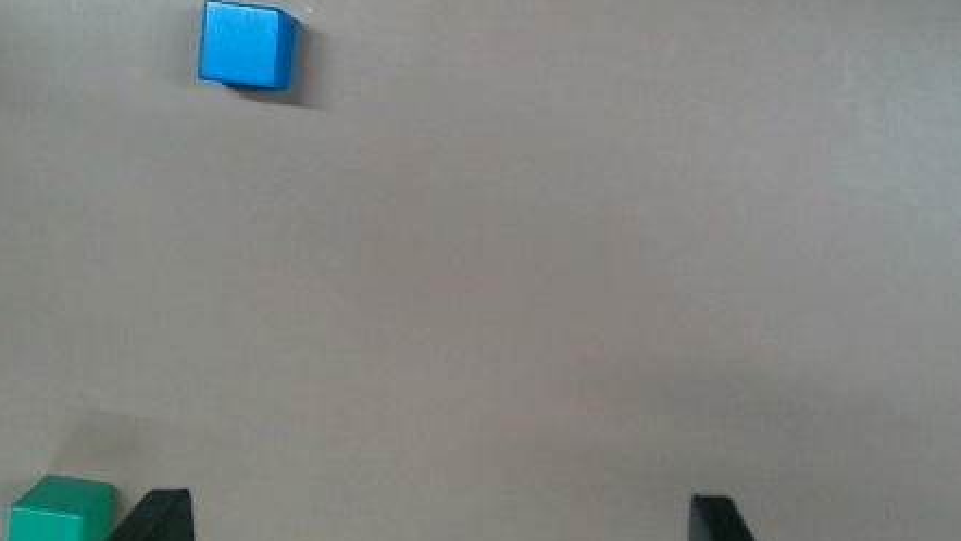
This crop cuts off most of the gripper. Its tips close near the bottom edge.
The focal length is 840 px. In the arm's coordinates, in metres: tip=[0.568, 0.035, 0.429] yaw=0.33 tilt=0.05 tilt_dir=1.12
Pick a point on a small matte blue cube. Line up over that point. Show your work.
Small matte blue cube: pixel (246, 38)
Spot straight below the gripper: (461, 247)
Error right in the picture: about -0.131 m
Error up in the picture: about 0.141 m
Picture right, in the arm's axes = (cos(yaw), sin(yaw)) = (cos(0.33), sin(0.33)) = (0.946, 0.324)
Picture up, in the arm's axes = (-sin(yaw), cos(yaw)) = (-0.324, 0.946)
Move = error right * picture right + error up * picture up = -0.131 * (0.946, 0.324) + 0.141 * (-0.324, 0.946) = (-0.170, 0.091) m
New position = tip + move = (0.568, 0.035) + (-0.170, 0.091) = (0.398, 0.126) m
Length of the move = sqrt((-0.170)^2 + 0.091^2) = 0.193 m
Lined up to begin with (within 0.02 m)? 0.193 >= 0.02, so no
